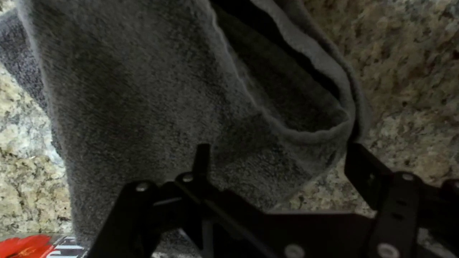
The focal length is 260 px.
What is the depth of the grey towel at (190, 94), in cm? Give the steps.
Actual size: about 17.2 cm
Opposite edges: (53, 123), (346, 63)
Size in the image = sqrt((346 - 53)^2 + (123 - 63)^2) = 299 px
Depth = focal length * actual size / size in the image = 260 * 17.2 / 299 = 15.0 cm
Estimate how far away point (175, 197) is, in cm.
11.1
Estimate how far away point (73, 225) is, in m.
0.174
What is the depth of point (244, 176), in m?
0.168
